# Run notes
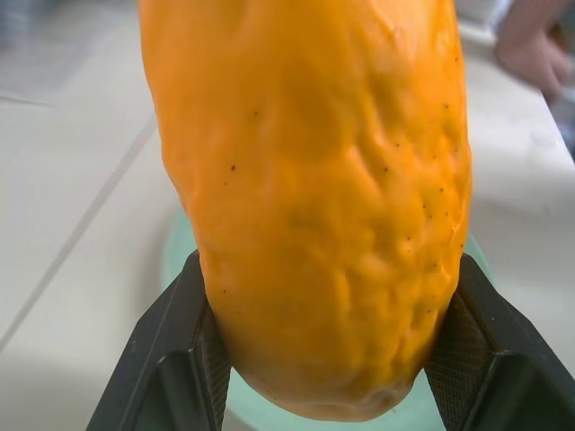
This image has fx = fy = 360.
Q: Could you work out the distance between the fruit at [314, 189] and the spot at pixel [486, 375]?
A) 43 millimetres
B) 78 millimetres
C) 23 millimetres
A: A
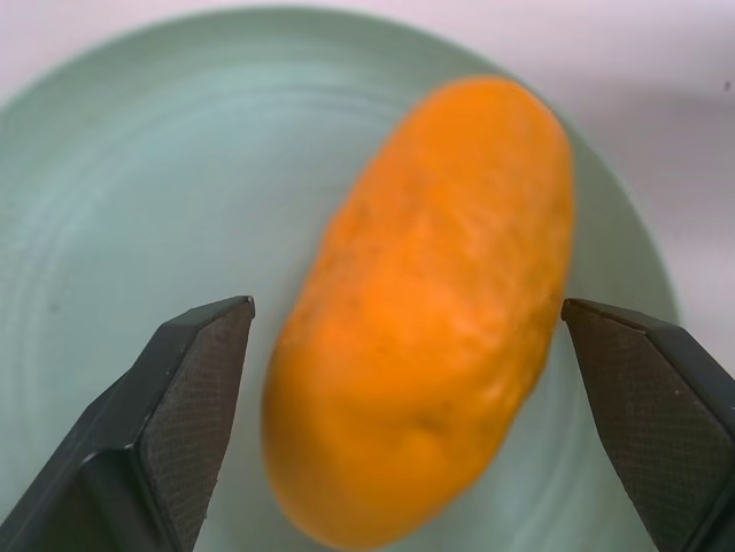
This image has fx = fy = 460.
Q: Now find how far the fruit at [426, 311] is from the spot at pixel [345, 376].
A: 17 millimetres.
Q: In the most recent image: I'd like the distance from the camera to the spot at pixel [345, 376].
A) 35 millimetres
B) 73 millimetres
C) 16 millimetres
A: B
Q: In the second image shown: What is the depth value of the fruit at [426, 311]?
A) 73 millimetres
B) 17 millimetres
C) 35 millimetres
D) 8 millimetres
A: A
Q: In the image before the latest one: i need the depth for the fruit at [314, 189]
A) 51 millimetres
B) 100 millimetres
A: A
